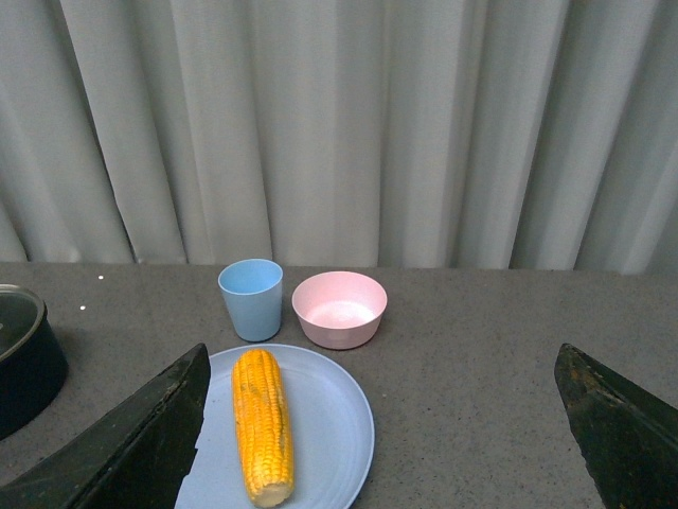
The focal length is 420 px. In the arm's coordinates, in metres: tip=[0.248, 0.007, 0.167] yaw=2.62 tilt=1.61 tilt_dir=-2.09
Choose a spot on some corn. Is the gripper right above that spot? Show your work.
Corn: at (260, 403)
Where the gripper would land: below the picture
Offset right in the picture ≈ -0.088 m
Offset up in the picture ≈ 0.204 m
Picture right, in the arm's axes = (cos(yaw), sin(yaw)) = (cos(2.62), sin(2.62)) = (-0.867, 0.498)
Picture up, in the arm's axes = (-sin(yaw), cos(yaw)) = (-0.498, -0.867)
Move = offset right × picture right + offset up × picture up = -0.088 × (-0.867, 0.498) + 0.204 × (-0.498, -0.867) = (-0.025, -0.221) m
Target = tip + move = (0.248, 0.007) + (-0.025, -0.221) = (0.223, -0.214) m
Length of the move = √((-0.025)² + (-0.221)²) = 0.222 m
Lined up (within 0.02 m)? 0.222 ≥ 0.02, so no
